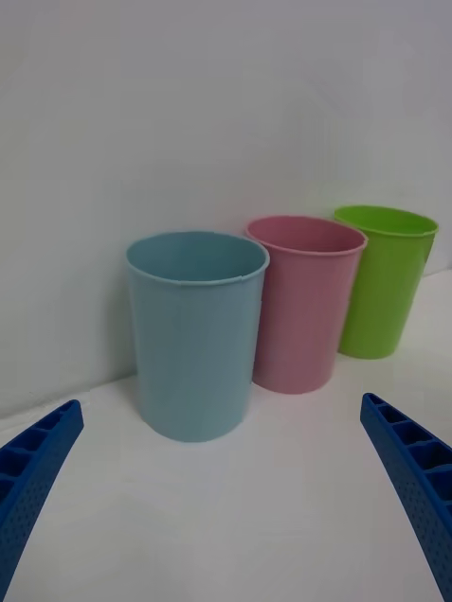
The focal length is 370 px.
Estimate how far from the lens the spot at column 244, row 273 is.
46.8 centimetres
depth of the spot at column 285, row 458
43.8 centimetres
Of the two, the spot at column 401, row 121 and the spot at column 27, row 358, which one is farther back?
The spot at column 401, row 121
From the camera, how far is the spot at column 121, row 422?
47.8 centimetres
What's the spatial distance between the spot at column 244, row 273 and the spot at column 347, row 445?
24.8 centimetres
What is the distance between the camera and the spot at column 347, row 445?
45.7 centimetres
